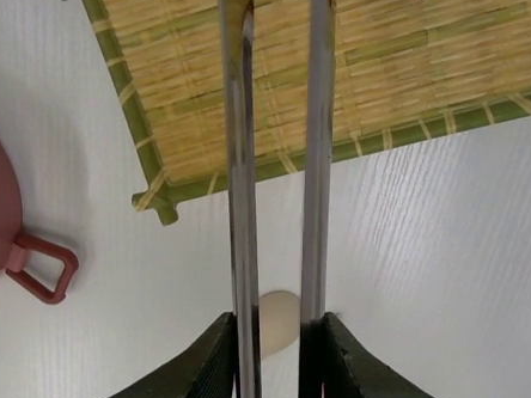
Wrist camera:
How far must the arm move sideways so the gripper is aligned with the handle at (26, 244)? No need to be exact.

I'd say 14 cm to the left.

